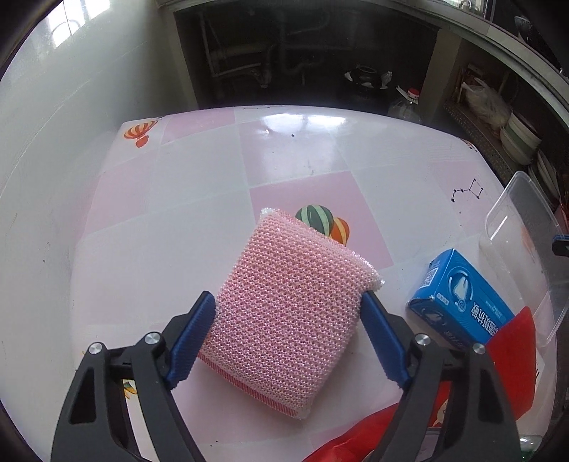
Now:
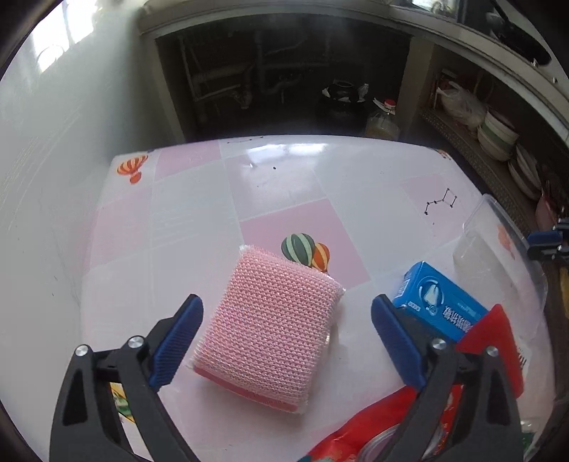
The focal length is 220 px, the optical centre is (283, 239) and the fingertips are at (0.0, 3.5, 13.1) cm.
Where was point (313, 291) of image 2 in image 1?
[340, 274]
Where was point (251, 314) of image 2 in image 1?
[261, 299]
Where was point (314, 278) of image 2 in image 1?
[342, 258]
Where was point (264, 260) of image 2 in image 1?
[288, 230]
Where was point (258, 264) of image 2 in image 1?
[279, 236]
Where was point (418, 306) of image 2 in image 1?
[446, 300]
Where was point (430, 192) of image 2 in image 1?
[457, 180]
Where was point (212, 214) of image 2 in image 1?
[220, 179]
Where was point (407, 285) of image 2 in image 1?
[434, 274]
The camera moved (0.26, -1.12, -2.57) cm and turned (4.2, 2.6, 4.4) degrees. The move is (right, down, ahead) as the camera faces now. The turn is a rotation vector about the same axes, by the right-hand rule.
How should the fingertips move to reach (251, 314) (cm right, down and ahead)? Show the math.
In image 1: (261, 299)
Lens distortion: small
Without the rotation = (261, 299) rotated by (-4.2, -2.6, -4.4) degrees = (256, 319)
Parallax in x = 256 − 251 = 5 px, too small to triangulate
Depth by eye ≈ 13.6 cm
Right of the camera ≈ -2.1 cm
Down from the camera ≈ 4.9 cm
Offset = (right, down, depth) − fingertips = (-2.1, 4.9, 13.6) − (0.0, 3.5, 13.1) = (-2.1, 1.4, 0.5) cm
Would the fingertips close on that exact spot? maybe
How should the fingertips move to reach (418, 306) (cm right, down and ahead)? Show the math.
In image 1: (446, 300)
Lens distortion: too large to triangulate
Depth by eye ≈ 13.7 cm
Right of the camera ≈ 10.1 cm
Down from the camera ≈ 5.0 cm
Offset = (right, down, depth) − fingertips = (10.1, 5.0, 13.7) − (0.0, 3.5, 13.1) = (10.1, 1.5, 0.6) cm
Would the fingertips close on that exact spot? no
